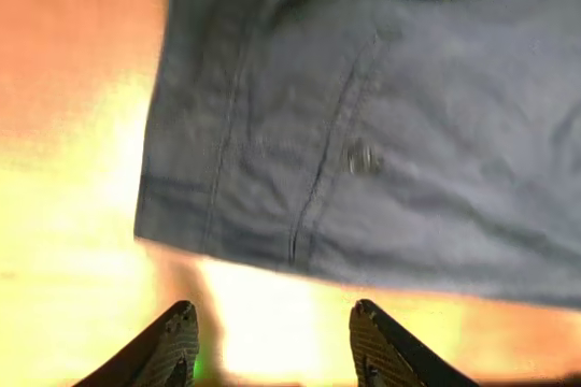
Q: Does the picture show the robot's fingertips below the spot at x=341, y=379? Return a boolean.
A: False
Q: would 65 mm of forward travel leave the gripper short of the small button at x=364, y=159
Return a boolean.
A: True
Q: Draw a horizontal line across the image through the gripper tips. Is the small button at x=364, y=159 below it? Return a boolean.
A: False
